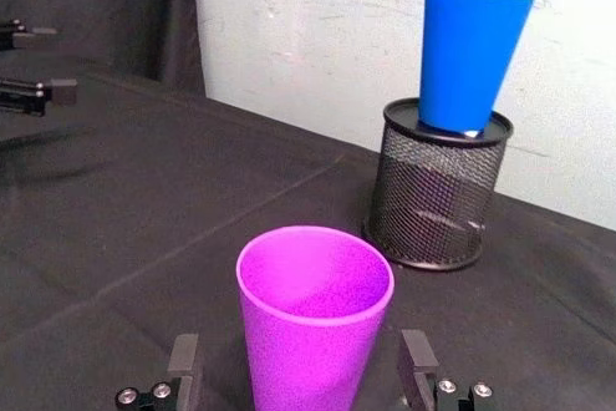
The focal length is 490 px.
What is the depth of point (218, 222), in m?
0.38
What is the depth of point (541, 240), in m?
0.38
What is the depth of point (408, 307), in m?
0.30
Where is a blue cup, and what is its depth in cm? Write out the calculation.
Pixel: (471, 28)
Edges: (422, 57), (508, 65)
Apparent size = sqrt((508 - 422)^2 + (65 - 57)^2) = 86 px
Physical size ≈ 4.9 cm
Depth = focal length * physical size / apparent size = 490 * 4.9 / 86 = 27.9 cm
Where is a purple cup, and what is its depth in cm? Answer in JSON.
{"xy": [316, 285], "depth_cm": 23.7}
